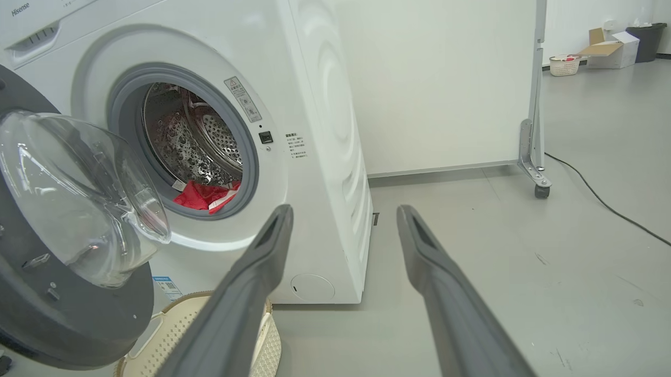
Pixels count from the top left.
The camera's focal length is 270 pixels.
Compute the depth of the point at <73, 132> in camera coordinates. 13.9 inches
How much extra distance from the camera does the point at <148, 368> have compared with the point at <67, 254>? 8.4 inches
I want the depth gap: how far behind the point at <365, 17> is the point at <593, 112>? 16.3 inches
How far away does the point at <613, 31> sit from the point where this was shot? 72.0 inches
Find the depth of the point at <569, 54>. 76.5 inches
